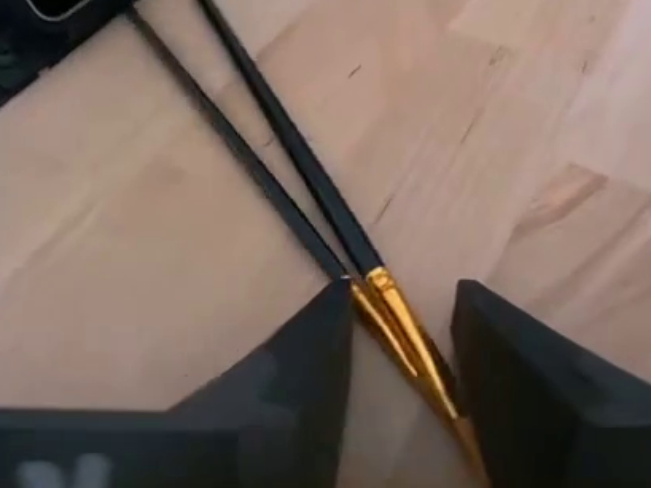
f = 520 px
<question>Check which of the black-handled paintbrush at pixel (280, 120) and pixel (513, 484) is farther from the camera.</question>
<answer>black-handled paintbrush at pixel (280, 120)</answer>
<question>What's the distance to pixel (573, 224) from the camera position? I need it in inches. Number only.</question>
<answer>4.3</answer>
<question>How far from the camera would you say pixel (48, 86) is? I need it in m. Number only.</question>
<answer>0.151</answer>
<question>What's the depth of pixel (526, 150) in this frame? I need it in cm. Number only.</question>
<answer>12.0</answer>
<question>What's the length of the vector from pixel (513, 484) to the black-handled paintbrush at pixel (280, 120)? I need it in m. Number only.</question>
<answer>0.095</answer>
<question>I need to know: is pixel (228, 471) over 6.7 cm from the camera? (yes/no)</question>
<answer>No</answer>
